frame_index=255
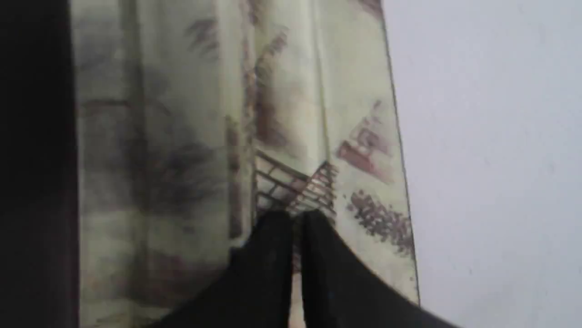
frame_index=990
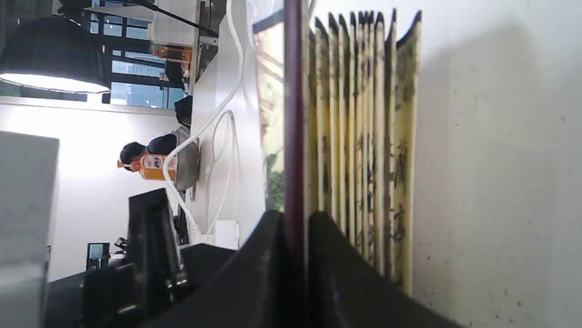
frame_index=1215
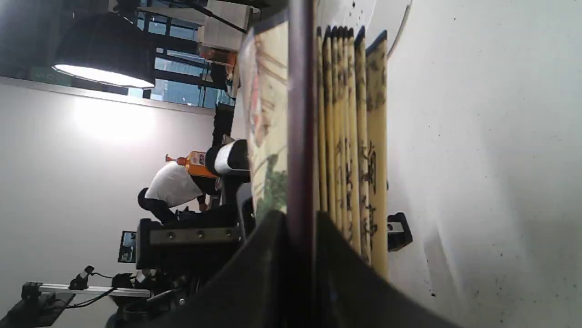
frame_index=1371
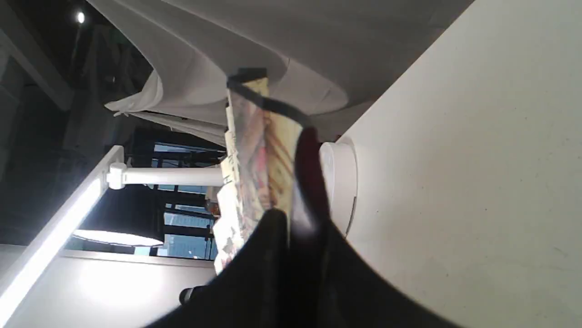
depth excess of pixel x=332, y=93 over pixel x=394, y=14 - 55 centimeters
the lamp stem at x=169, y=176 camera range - 57 centimeters
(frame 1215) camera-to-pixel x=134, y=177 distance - 379 centimeters
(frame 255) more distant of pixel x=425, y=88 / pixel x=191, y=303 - Pixel x=425, y=88
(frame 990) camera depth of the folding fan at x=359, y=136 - 14 centimeters
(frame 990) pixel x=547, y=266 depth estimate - 10 centimeters
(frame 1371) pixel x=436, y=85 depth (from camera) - 37 centimeters
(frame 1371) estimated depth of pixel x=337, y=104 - 249 centimeters
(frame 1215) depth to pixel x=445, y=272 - 26 centimeters
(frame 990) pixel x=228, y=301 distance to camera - 7 centimeters
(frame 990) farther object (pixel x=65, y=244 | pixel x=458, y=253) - Pixel x=65, y=244
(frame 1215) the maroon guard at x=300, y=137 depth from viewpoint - 11 centimeters
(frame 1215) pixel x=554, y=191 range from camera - 19 centimeters
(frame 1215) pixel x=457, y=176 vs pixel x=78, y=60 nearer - Pixel x=457, y=176
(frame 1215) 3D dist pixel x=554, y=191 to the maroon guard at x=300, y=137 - 15 centimeters
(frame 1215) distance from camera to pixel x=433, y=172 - 29 centimeters
